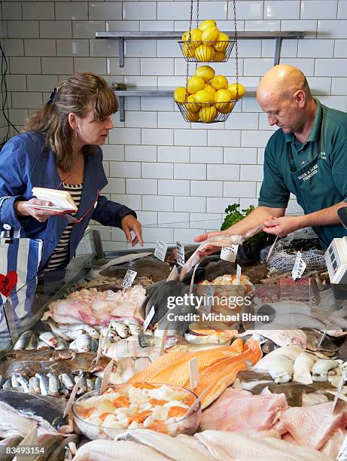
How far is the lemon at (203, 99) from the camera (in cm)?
282.2
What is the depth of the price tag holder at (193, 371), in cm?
162.9
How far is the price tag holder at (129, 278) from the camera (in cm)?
246.7
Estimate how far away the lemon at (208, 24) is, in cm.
281.8
